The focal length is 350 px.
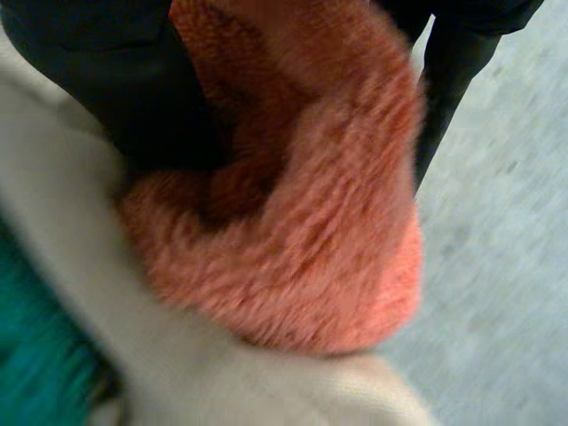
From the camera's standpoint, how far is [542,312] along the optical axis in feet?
1.53

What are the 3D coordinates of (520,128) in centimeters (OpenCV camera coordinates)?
(32.8, -11.2, 47.5)

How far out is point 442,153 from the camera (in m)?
0.49

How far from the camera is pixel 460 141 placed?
485 mm

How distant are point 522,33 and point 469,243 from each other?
0.978 ft

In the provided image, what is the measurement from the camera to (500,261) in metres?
0.47

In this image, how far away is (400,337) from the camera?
49.1 centimetres

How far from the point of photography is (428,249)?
489 millimetres

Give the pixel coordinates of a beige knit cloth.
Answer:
(205,374)

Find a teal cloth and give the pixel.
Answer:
(35, 356)

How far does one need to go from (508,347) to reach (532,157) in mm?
261

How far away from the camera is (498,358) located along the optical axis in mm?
472

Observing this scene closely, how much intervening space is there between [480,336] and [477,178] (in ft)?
0.71

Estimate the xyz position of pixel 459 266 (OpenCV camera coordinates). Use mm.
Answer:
(247, 78, 482)

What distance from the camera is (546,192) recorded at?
46.8 centimetres

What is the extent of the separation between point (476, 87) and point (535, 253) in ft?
0.79
